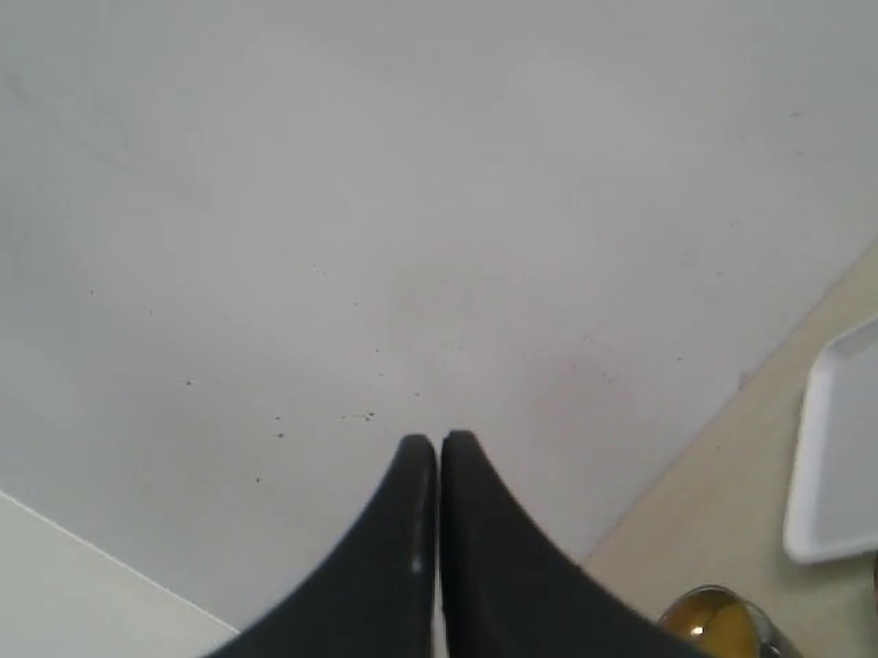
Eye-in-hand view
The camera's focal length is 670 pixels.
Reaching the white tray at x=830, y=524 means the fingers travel 263 mm to the right, 223 mm down and 265 mm forward.
